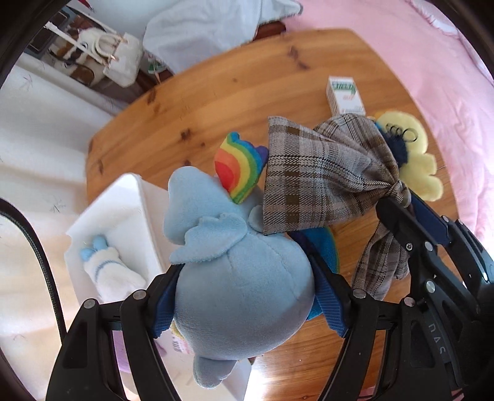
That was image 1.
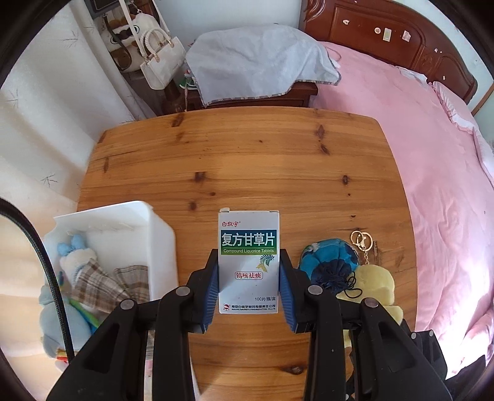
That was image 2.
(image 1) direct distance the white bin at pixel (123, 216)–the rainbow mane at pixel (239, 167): 0.231 metres
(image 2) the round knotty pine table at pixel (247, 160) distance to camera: 0.252 metres
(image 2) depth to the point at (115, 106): 0.496 metres
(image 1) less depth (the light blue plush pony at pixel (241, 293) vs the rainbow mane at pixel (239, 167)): the light blue plush pony
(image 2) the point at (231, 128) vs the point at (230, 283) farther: the point at (231, 128)
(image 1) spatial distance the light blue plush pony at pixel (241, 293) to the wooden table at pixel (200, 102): 0.271 metres
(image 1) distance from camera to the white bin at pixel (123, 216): 0.242 metres
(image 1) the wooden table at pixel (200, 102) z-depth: 0.249 metres
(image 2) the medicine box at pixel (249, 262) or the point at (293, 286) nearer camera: the point at (293, 286)
